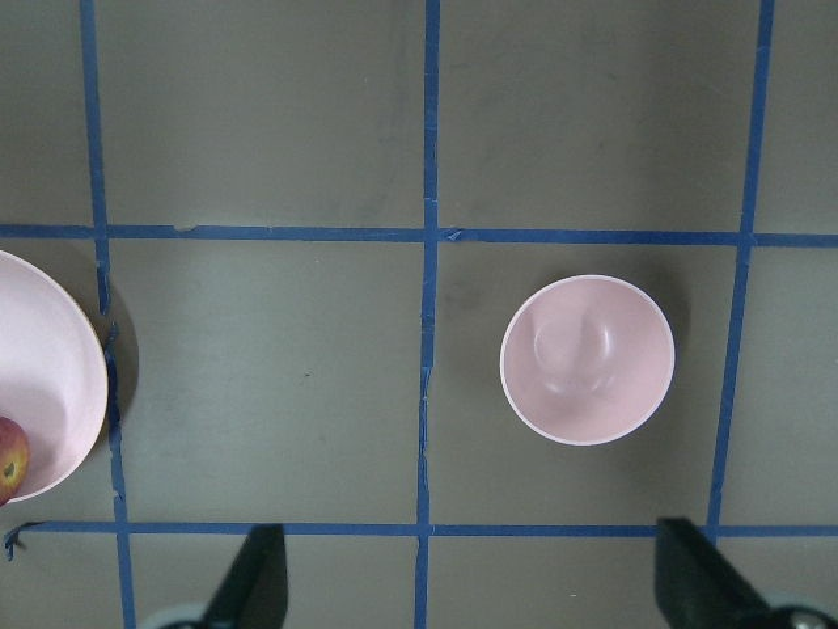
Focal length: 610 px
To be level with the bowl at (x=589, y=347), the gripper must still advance 30.8 centimeters.
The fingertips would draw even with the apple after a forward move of 27.3 centimeters.
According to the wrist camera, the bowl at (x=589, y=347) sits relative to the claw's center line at 0.2 centimeters up.
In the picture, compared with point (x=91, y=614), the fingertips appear higher.
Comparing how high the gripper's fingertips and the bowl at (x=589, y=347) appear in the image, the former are lower.
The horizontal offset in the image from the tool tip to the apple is 31.2 centimeters to the left.
